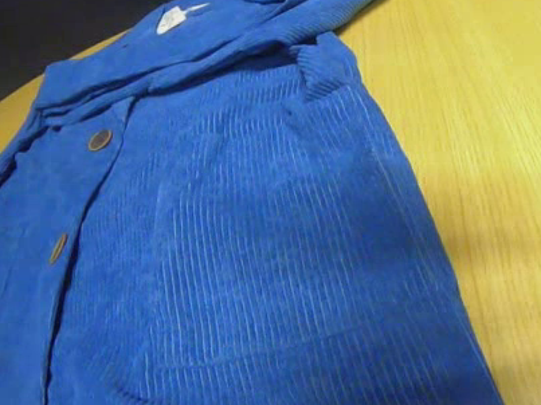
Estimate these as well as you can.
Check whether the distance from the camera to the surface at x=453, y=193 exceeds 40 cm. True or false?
False.
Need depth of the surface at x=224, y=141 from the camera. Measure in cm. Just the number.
25.6
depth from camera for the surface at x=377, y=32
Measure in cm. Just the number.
32.0
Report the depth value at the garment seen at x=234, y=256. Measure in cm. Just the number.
19.2
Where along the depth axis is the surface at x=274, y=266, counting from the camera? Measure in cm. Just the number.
18.0
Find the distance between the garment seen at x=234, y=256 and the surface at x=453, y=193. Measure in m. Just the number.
0.103
